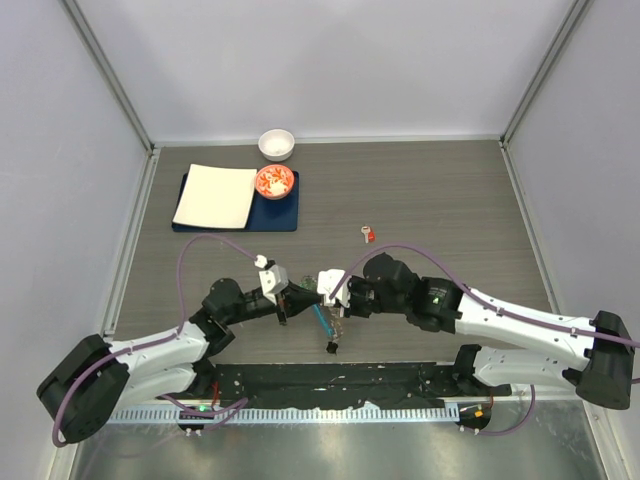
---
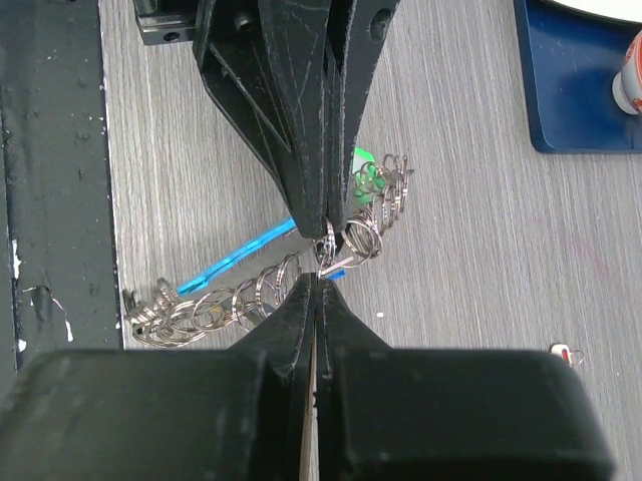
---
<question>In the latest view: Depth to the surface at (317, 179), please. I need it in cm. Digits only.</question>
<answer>13.9</answer>
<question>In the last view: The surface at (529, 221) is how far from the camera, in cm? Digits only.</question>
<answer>36.1</answer>
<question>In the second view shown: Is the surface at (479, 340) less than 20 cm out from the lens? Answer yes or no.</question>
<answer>No</answer>
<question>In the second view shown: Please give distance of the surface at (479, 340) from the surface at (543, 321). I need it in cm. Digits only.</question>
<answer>7.2</answer>
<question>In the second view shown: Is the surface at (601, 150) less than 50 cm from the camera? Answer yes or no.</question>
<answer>Yes</answer>
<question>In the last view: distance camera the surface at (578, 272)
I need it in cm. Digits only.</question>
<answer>37.2</answer>
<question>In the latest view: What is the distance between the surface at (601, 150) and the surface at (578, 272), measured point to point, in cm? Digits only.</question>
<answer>12.2</answer>
